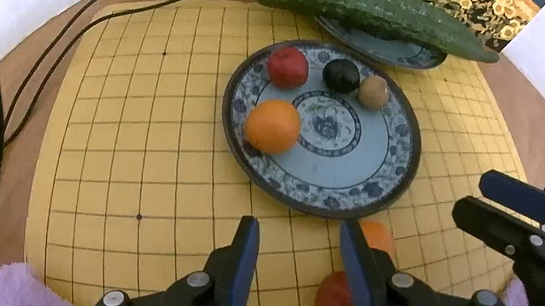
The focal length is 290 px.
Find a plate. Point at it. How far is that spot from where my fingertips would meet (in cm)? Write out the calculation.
Where the fingertips would meet: at (296, 225), depth ≈ 13.1 cm
Plate: at (396, 181), depth ≈ 19.3 cm
Ahead = object depth − fingertip depth = 19.3 − 13.1 = 6.2 cm
Right of the fingertips ≈ 7.1 cm
Down from the fingertips ≈ -1.3 cm
Distance = √(ahead² + right² + down²) = √(6.2² + 7.1² + (-1.3)²) = 9.5 cm
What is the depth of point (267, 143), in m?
0.168
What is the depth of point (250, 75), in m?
0.205
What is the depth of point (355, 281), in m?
0.088
